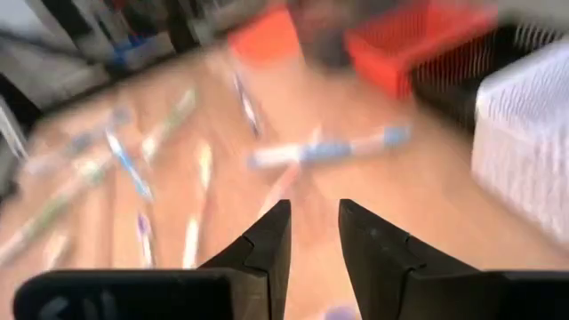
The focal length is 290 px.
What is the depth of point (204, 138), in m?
0.423
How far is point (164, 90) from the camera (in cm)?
56.8
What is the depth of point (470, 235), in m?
0.234
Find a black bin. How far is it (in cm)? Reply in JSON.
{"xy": [447, 78], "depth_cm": 35.5}
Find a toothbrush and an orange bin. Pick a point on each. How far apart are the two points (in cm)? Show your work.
Toothbrush: at (331, 150), depth ≈ 33.8 cm
Orange bin: at (428, 27), depth ≈ 42.8 cm
Gap across the image ≈ 24.8 cm
Depth gap = 42.8 - 33.8 = 9.0 cm
Straight-line distance = √(gap across the image² + depth gap²) = √(24.8² + 9.0²) = 26.4 cm
